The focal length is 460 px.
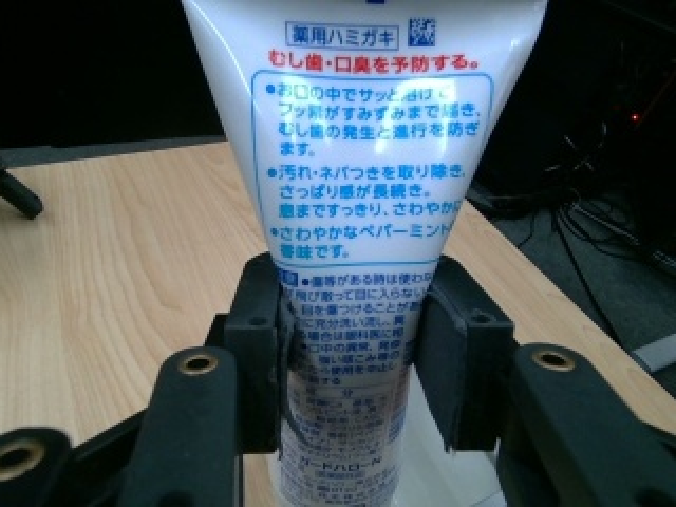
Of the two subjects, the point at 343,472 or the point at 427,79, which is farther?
the point at 343,472

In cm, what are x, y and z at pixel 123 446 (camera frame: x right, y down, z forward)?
(-3.0, 2.7, 6.3)

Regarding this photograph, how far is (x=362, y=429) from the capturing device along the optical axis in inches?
3.80

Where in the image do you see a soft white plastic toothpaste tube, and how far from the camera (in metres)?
[362,159], 0.074 metres

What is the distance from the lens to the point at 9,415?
0.889 ft

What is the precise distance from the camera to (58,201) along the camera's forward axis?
0.406 meters

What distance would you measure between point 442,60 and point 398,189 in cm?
2.1

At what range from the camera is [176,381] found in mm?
63

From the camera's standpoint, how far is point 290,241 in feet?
0.259

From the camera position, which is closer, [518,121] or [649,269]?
[518,121]

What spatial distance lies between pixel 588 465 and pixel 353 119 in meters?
0.055

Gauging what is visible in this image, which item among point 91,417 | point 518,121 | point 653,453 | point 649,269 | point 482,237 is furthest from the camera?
point 649,269

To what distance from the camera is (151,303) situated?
34.9 cm

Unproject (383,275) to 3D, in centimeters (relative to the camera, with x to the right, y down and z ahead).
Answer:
(0.8, 0.4, 8.3)

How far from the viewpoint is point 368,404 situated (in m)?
0.094

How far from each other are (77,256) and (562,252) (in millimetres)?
1632

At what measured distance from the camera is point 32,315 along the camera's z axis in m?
0.321

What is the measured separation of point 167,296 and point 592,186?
1.885 m
